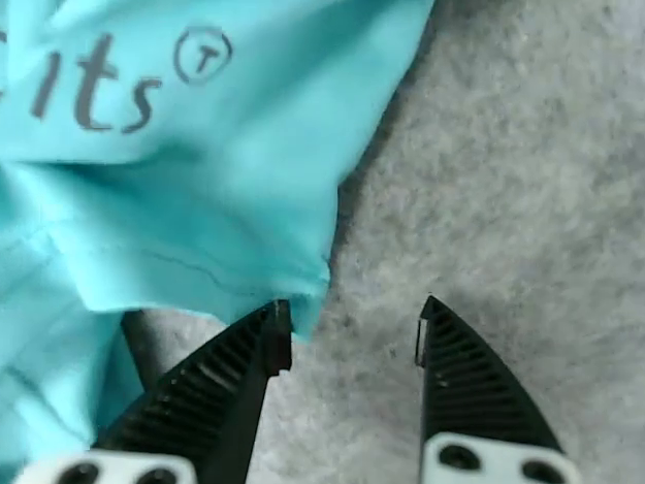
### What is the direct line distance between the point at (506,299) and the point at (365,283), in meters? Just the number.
0.04

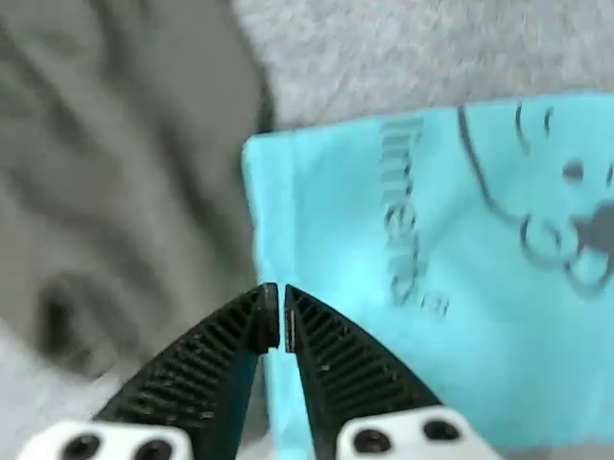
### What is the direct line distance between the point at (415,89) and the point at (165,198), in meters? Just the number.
0.12

